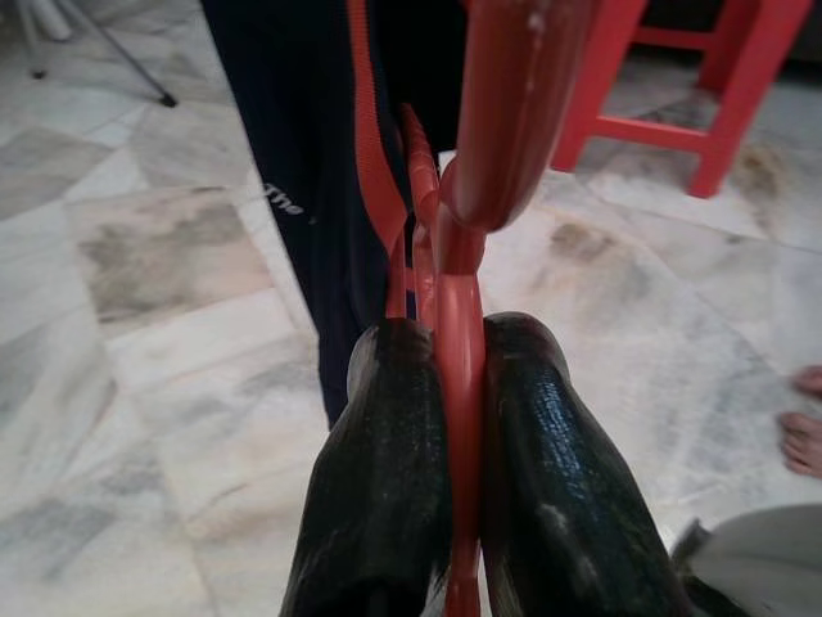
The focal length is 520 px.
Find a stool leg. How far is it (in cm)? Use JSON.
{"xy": [766, 48], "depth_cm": 84.0}
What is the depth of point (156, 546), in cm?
76.9
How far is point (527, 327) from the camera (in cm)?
8.0
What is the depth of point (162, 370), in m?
0.91
